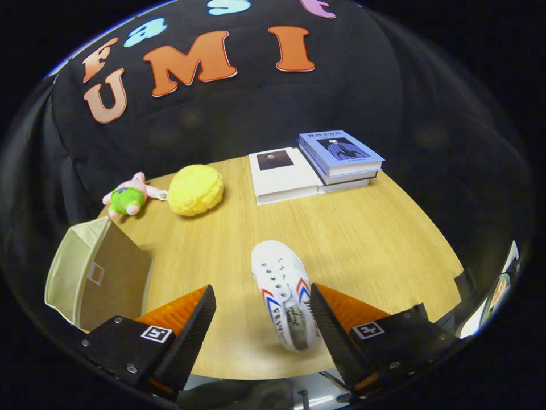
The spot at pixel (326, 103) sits 632 millimetres from the camera.
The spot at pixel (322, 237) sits 370 millimetres from the camera.
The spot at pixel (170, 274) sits 316 millimetres from the camera.
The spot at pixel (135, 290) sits 252 millimetres from the camera.
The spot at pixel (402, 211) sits 400 millimetres from the camera.
